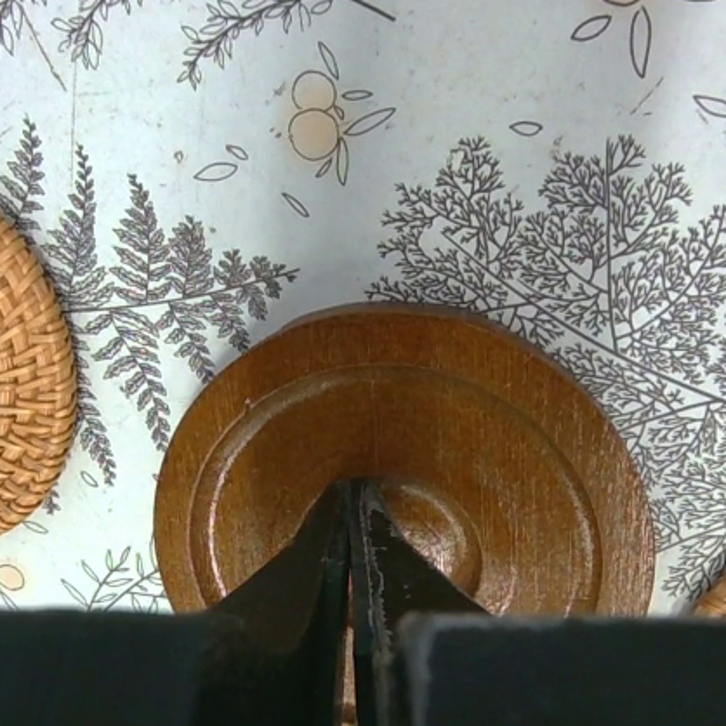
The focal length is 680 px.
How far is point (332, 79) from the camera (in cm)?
13.0
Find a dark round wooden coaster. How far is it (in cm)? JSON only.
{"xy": [513, 487], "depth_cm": 13.8}
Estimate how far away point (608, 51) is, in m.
0.121
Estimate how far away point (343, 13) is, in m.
0.126
